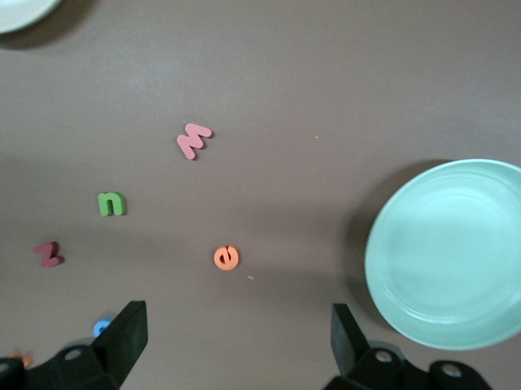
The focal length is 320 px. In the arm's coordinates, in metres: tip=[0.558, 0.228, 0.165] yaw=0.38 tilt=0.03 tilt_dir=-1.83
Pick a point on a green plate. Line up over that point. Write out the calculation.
Green plate: at (456, 252)
Where the gripper would land: (253, 230)
Error right in the picture ≈ 0.213 m
Error up in the picture ≈ -0.025 m
Picture right, in the arm's axes = (cos(yaw), sin(yaw)) = (cos(0.38), sin(0.38)) = (0.929, 0.371)
Picture up, in the arm's axes = (-sin(yaw), cos(yaw)) = (-0.371, 0.929)
Move = error right * picture right + error up * picture up = 0.213 * (0.929, 0.371) + (-0.025) * (-0.371, 0.929) = (0.207, 0.056) m
Target = tip + move = (0.558, 0.228) + (0.207, 0.056) = (0.765, 0.284) m
Distance to move = sqrt(0.207^2 + 0.056^2) = 0.214 m
Lined up to begin with (within 0.02 m)? 0.214 >= 0.02, so no
